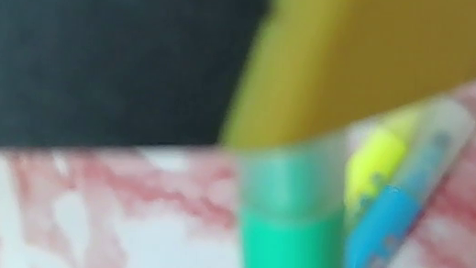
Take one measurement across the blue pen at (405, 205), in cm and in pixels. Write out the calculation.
Actual size ≈ 1.6 cm
Edges: (382, 190), (420, 216)
Size in the image = √((420 - 382)² + (216 - 190)²) = 46 px
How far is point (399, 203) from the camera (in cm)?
19.7
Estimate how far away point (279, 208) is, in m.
0.078
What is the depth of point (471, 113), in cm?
21.1
